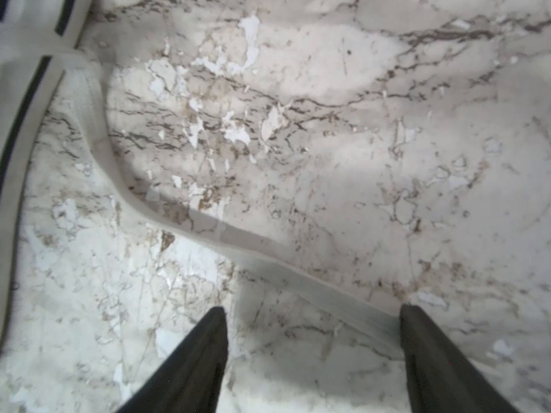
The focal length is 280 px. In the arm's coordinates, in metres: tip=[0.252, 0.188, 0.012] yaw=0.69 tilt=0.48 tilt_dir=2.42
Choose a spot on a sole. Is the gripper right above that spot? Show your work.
Sole: at (54, 8)
Where the gripper would land: (310, 313)
Error right in the picture ≈ -0.085 m
Error up in the picture ≈ 0.100 m
Picture right, in the arm's axes = (cos(yaw), sin(yaw)) = (cos(0.69), sin(0.69)) = (0.771, 0.637)
Picture up, in the arm's axes = (-sin(yaw), cos(yaw)) = (-0.637, 0.771)
Move = error right * picture right + error up * picture up = -0.085 * (0.771, 0.637) + 0.100 * (-0.637, 0.771) = (-0.129, 0.023) m
Goal = tip + move = (0.252, 0.188) + (-0.129, 0.023) = (0.123, 0.211) m
Distance to move = sqrt((-0.129)^2 + 0.023^2) = 0.131 m
Lined up (within 0.02 m)? 0.131 >= 0.02, so no
